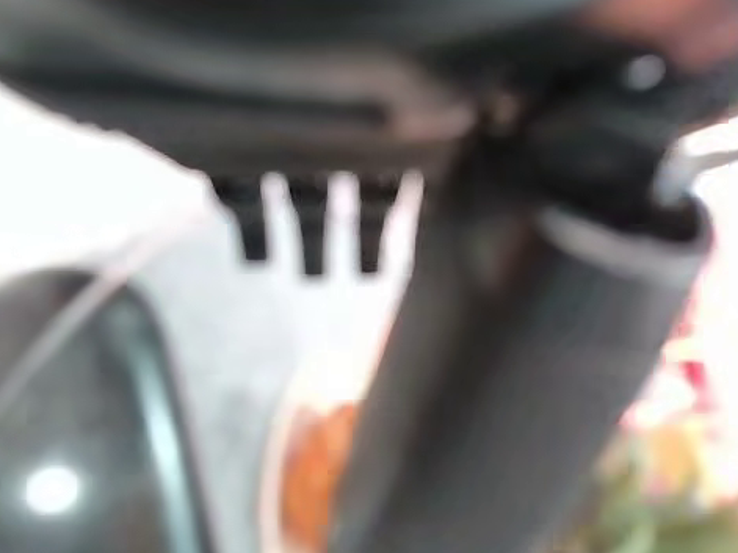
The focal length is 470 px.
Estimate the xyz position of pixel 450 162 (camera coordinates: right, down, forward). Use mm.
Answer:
(11, -15, 65)

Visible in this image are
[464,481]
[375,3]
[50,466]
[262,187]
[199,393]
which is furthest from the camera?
[199,393]

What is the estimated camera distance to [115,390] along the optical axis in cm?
16.9

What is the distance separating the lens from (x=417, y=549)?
79mm

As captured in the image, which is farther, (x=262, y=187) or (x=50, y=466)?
(x=50, y=466)

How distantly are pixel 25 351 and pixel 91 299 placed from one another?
35 millimetres

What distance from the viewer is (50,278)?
23.4 centimetres

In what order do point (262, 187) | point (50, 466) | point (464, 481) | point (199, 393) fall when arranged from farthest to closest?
point (199, 393), point (50, 466), point (262, 187), point (464, 481)

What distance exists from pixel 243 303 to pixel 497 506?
187 millimetres

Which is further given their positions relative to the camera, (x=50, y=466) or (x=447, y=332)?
(x=50, y=466)

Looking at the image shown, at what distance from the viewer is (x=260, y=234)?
122mm

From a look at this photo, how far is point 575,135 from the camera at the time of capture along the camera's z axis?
0.055 meters

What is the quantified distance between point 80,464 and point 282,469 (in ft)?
0.261

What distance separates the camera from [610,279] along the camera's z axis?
2.15 inches

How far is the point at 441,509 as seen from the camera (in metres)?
0.073

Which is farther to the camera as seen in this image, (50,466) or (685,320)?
(50,466)

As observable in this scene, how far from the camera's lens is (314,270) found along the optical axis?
148 millimetres

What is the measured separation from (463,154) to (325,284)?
0.228 m

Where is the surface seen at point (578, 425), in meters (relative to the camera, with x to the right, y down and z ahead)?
(0.028, 0.020, 0.064)

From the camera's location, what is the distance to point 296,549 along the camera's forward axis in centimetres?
18.8

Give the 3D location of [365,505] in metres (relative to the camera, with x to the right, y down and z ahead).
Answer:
(-0.001, 0.041, 0.082)

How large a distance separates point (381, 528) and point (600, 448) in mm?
39

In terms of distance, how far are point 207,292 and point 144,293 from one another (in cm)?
2.8
